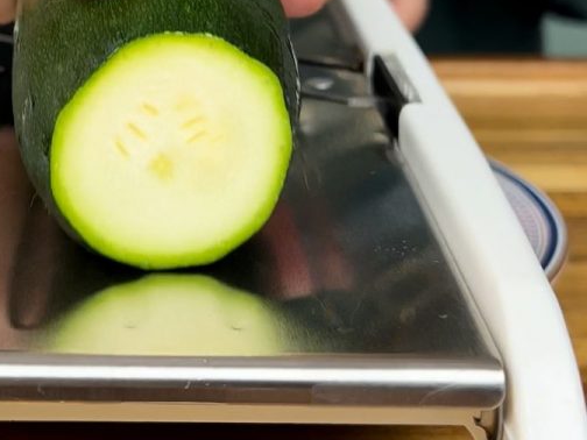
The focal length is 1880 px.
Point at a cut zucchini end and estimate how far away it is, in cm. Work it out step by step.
Pixel: (171, 151)
Endpoints: (73, 228), (271, 72)
Size in pixels = sqrt((271 - 73)**2 + (228 - 72)**2) = 252 px
Physical size ~ 4.9 cm
Depth = focal length * physical size / size in pixels = 1880 * 4.9 / 252 = 36.6 cm
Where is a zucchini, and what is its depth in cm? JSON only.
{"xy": [156, 101], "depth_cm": 36.1}
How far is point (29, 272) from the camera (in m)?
0.37
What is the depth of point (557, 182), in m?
0.50
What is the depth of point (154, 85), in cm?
36.2
